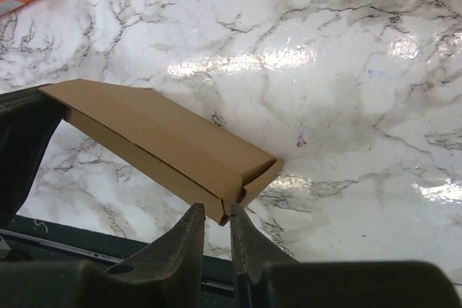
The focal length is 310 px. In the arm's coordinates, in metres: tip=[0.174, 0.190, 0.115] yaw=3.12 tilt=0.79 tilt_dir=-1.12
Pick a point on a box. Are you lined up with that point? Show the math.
Box: at (165, 145)
Going straight down, the gripper lands at: (225, 205)
Offset right in the picture ≈ -0.037 m
Offset up in the picture ≈ 0.029 m
Picture right, in the arm's axes = (cos(yaw), sin(yaw)) = (cos(3.12), sin(3.12)) = (-1.000, 0.022)
Picture up, in the arm's axes = (-sin(yaw), cos(yaw)) = (-0.022, -1.000)
Move = offset right * picture right + offset up * picture up = -0.037 * (-1.000, 0.022) + 0.029 * (-0.022, -1.000) = (0.036, -0.030) m
Goal = tip + move = (0.174, 0.190) + (0.036, -0.030) = (0.210, 0.160) m
Distance to move = sqrt(0.036^2 + (-0.030)^2) = 0.047 m
Lined up (within 0.02 m)? 0.047 >= 0.02, so no
